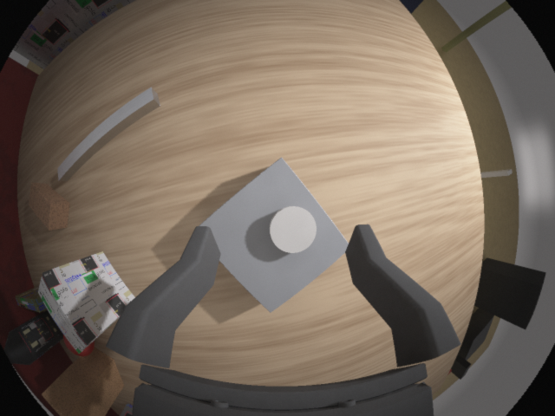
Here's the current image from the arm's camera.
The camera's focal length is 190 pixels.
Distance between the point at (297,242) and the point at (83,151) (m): 0.246
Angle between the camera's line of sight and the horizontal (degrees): 84
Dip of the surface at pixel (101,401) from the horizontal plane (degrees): 90
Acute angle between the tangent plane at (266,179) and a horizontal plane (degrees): 0
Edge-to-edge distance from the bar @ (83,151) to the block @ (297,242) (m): 0.127
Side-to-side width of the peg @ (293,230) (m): 0.034
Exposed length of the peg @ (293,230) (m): 0.008
